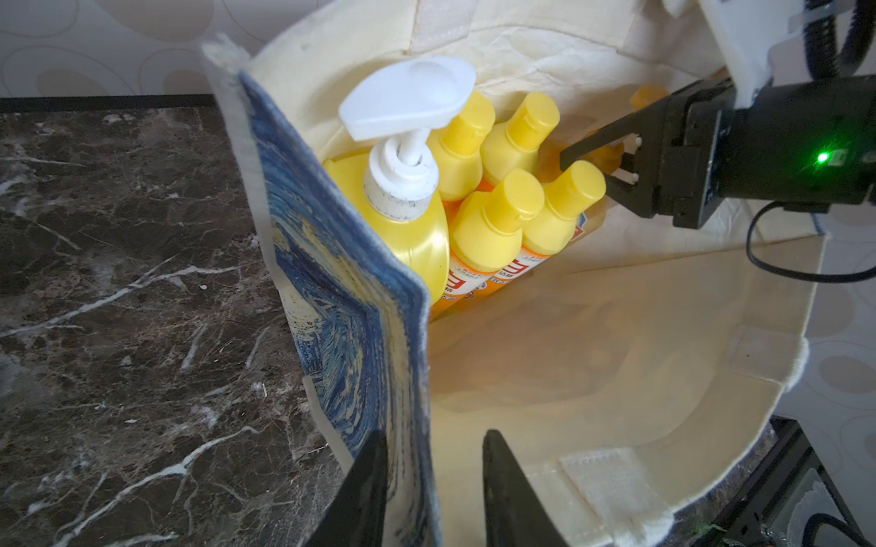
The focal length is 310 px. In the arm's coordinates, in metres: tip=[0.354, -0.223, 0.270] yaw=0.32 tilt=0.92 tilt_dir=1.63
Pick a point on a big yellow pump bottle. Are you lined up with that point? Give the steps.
Big yellow pump bottle: at (407, 222)
Where the gripper would land if lowered vertically: (354, 425)
Offset right in the image ≈ -0.005 m, after correcting for the viewing angle (in raw pixels, the point is right of the landing spot)
Offset up in the image ≈ 0.094 m
Image right, in the arm's axes = (cos(yaw), sin(yaw)) = (cos(0.32), sin(0.32)) = (0.949, 0.315)
Image up, in the arm's axes = (-sin(yaw), cos(yaw)) = (-0.315, 0.949)
Move = offset right * image right + offset up * image up = -0.005 * (0.949, 0.315) + 0.094 * (-0.315, 0.949) = (-0.034, 0.088) m
Goal = tip + move = (0.354, -0.223) + (-0.034, 0.088) = (0.320, -0.135) m
Distance to move = sqrt((-0.034)^2 + 0.088^2) = 0.094 m
Lined up (within 0.02 m)? 0.094 >= 0.02, so no
